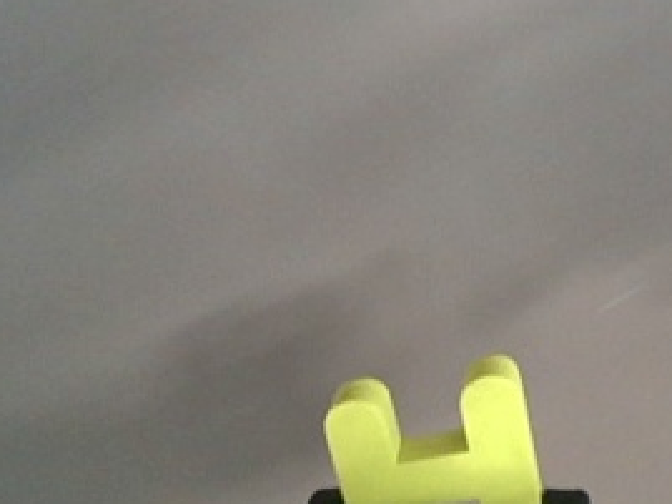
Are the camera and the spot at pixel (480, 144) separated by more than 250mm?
No.
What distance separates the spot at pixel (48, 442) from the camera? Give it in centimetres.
22
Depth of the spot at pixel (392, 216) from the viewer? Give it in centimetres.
21
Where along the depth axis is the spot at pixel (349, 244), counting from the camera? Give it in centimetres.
21
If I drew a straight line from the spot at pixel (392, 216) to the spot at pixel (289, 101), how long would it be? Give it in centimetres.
3
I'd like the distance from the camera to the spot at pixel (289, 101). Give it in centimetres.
19
